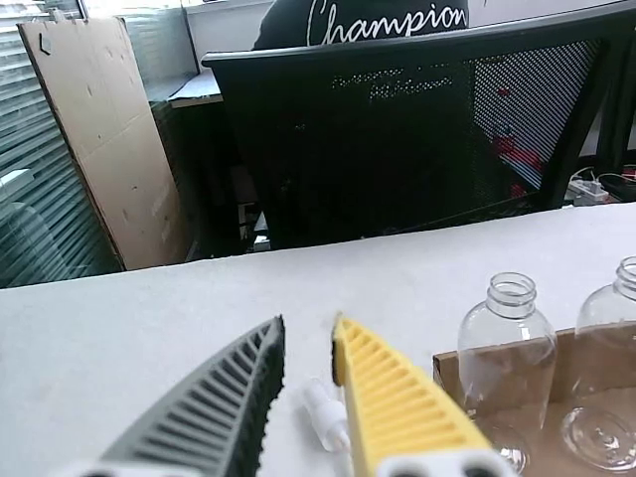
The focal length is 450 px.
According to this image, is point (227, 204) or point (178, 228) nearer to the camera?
point (178, 228)

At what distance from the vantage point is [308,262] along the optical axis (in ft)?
1.47

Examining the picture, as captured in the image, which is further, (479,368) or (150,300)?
(150,300)

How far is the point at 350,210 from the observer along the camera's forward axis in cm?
66.2

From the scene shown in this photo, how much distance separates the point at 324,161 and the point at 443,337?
335 mm

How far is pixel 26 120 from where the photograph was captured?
94.6cm

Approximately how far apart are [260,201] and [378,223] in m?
0.18

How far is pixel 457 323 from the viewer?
34.2cm

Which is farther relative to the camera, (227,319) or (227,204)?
(227,204)

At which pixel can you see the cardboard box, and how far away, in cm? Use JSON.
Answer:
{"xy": [449, 371], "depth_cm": 24.3}

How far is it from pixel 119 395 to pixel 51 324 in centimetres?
13.7

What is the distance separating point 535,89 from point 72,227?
1031mm

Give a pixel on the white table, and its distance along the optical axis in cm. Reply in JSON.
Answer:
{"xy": [150, 318], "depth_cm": 40.1}

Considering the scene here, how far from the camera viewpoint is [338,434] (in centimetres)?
25.9

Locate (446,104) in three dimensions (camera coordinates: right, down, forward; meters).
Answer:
(0.153, -0.162, 0.538)

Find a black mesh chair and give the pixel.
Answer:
(417, 139)

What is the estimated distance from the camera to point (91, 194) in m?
1.04

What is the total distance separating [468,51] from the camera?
0.45 metres

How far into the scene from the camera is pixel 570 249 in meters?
0.40

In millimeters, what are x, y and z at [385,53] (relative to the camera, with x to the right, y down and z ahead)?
(68, -191, 460)

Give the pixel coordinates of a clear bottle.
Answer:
(507, 348)

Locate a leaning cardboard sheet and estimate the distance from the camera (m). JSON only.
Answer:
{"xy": [110, 139], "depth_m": 1.145}
